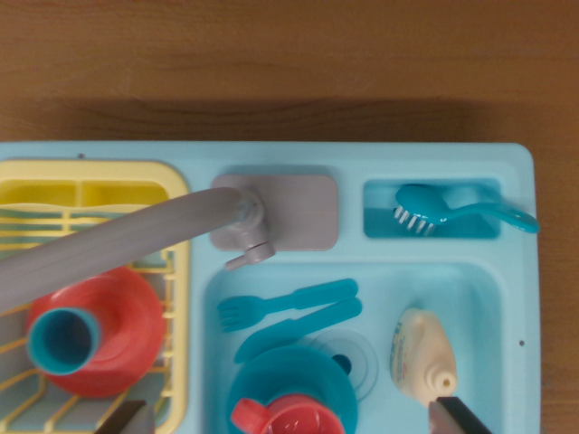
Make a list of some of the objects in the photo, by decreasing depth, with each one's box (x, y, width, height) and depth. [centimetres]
1. blue toy knife: [234, 298, 129, 65], 42.6 cm
2. blue bowl: [225, 345, 133, 89], 41.6 cm
3. red plate: [27, 267, 138, 130], 40.7 cm
4. light blue toy sink: [0, 142, 540, 292], 38.9 cm
5. red cup: [231, 394, 114, 40], 38.8 cm
6. yellow dish rack: [0, 160, 190, 274], 38.1 cm
7. blue brush: [394, 185, 146, 51], 37.8 cm
8. blue cup: [27, 307, 74, 68], 37.4 cm
9. white plastic bottle: [390, 308, 68, 99], 34.8 cm

